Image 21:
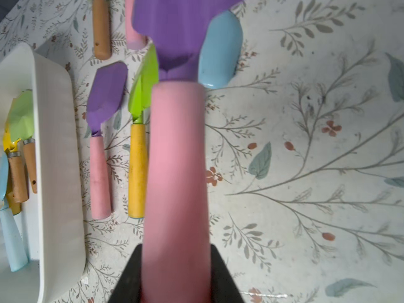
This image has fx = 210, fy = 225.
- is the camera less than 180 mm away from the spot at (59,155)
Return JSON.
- {"estimate": false}
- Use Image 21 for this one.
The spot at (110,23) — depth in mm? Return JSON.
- {"estimate_mm": 295}
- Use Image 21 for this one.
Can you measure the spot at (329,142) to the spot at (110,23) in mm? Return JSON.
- {"estimate_mm": 319}
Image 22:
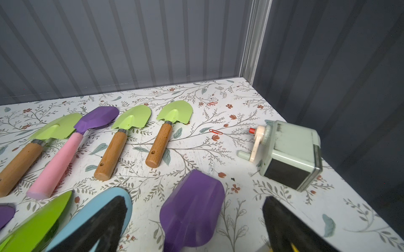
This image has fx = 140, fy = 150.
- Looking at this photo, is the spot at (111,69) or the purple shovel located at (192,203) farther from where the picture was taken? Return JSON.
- {"estimate": "spot at (111,69)"}
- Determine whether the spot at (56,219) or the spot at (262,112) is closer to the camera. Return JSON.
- {"estimate": "spot at (56,219)"}
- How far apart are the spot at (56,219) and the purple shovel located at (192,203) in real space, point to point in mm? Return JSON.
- {"estimate_mm": 161}
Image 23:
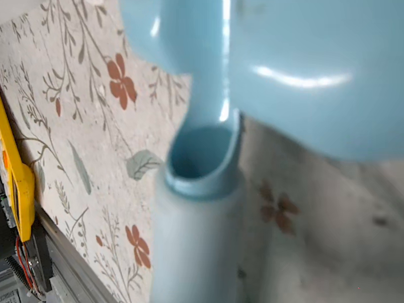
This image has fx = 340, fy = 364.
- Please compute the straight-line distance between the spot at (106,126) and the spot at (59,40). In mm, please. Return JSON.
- {"estimate_mm": 51}
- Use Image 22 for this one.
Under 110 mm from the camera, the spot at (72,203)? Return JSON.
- {"estimate": false}
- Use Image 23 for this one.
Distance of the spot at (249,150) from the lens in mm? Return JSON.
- {"estimate_mm": 77}
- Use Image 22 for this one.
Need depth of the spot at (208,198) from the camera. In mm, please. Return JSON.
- {"estimate_mm": 180}
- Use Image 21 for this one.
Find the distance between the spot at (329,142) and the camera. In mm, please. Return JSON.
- {"estimate_mm": 183}
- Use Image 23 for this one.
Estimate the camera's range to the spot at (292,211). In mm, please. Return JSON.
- {"estimate_mm": 72}
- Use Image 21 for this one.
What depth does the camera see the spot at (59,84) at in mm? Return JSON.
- {"estimate_mm": 292}
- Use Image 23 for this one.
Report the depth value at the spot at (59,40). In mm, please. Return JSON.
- {"estimate_mm": 153}
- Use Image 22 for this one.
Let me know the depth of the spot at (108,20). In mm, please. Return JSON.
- {"estimate_mm": 339}
